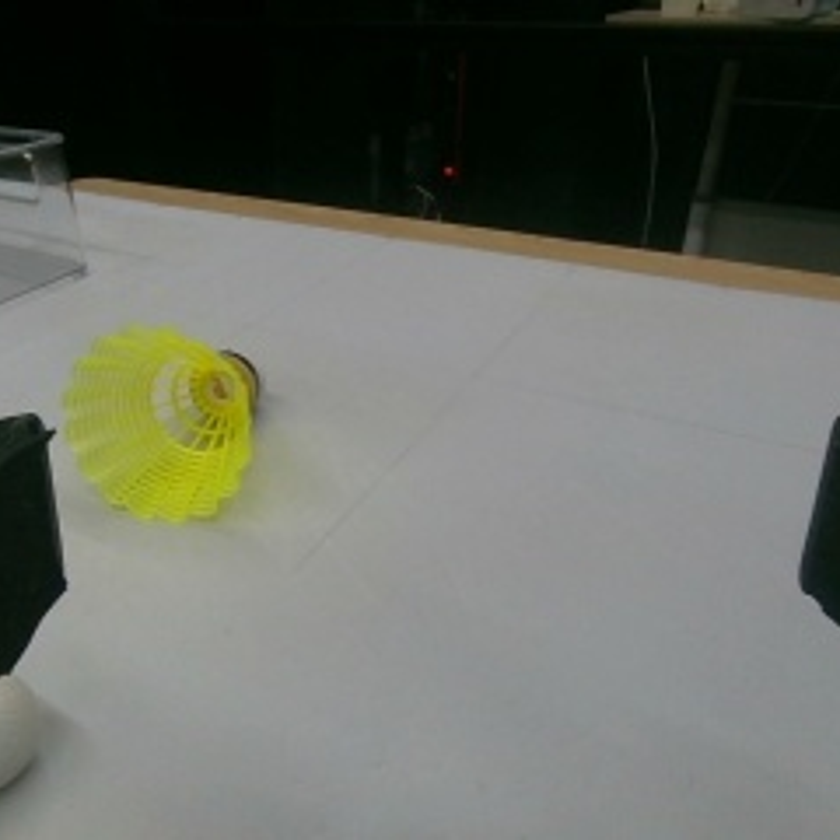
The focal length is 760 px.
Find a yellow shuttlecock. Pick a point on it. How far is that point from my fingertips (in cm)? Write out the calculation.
Where the fingertips would meet: at (426, 464), depth ≈ 11.2 cm
Yellow shuttlecock: at (162, 393), depth ≈ 25.3 cm
Ahead = object depth - fingertip depth = 25.3 - 11.2 = 14.1 cm
Right of the fingertips ≈ -7.6 cm
Down from the fingertips ≈ -1.5 cm
Straight-line distance = √(ahead² + right² + down²) = √(14.1² + (-7.6)² + (-1.5)²) = 16.1 cm
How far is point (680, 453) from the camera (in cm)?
27.3
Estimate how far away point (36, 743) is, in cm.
17.1
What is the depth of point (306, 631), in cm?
20.5
